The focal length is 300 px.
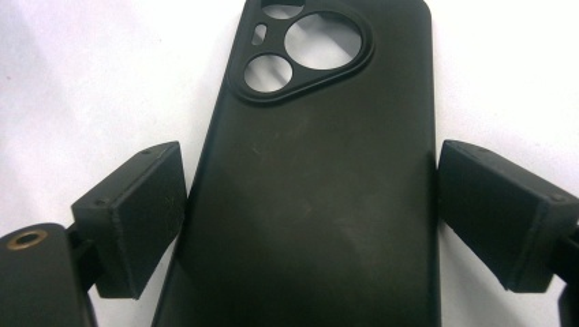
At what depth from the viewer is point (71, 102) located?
0.121 m

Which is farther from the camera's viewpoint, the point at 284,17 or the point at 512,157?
the point at 284,17

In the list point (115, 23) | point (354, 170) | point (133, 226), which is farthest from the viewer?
point (115, 23)

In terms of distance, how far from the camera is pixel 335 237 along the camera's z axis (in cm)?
7.6

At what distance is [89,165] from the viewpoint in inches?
4.29

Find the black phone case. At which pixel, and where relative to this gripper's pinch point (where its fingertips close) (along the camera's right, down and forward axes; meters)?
[321, 177], offset (0.000, -0.004, -0.029)

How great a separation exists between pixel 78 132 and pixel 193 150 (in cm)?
4.8

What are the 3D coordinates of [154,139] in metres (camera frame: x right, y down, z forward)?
(-0.050, -0.009, 0.111)

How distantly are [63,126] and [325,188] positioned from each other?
10.8 centimetres

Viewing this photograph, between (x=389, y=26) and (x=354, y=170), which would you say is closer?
(x=354, y=170)

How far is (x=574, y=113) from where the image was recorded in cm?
10.5

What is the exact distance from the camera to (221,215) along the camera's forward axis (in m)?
0.081

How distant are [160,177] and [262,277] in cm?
3.5

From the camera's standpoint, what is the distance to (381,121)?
0.088 meters

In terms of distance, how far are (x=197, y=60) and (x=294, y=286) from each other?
0.327 feet

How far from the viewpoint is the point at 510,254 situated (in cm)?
6.3

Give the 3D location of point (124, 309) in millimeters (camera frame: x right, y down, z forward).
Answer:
(-45, 41, 82)

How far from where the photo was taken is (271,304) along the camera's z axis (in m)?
0.071
